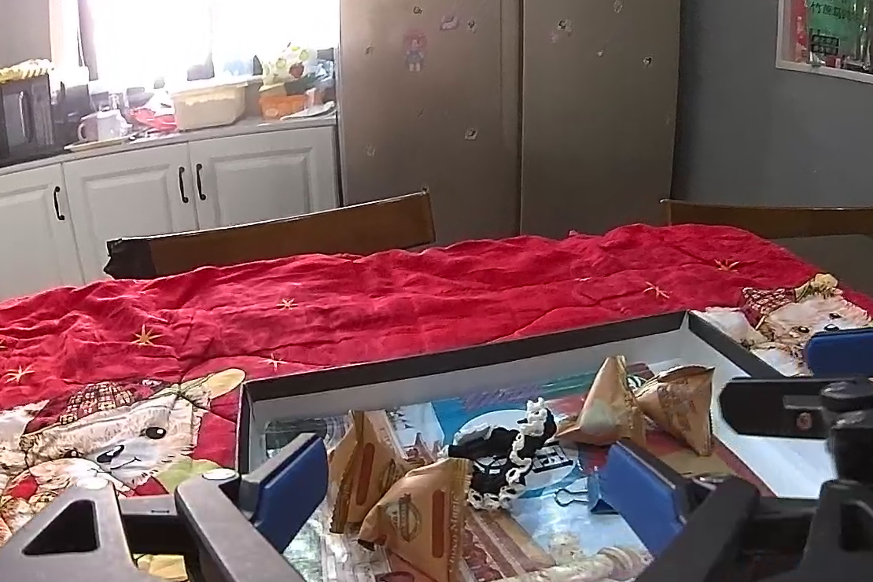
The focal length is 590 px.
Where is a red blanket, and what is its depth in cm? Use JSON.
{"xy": [111, 384], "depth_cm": 38.8}
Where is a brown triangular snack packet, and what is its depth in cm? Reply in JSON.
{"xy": [609, 416], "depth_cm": 31.6}
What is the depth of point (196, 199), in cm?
163.8
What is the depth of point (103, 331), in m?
0.459
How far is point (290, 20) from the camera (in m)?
1.886
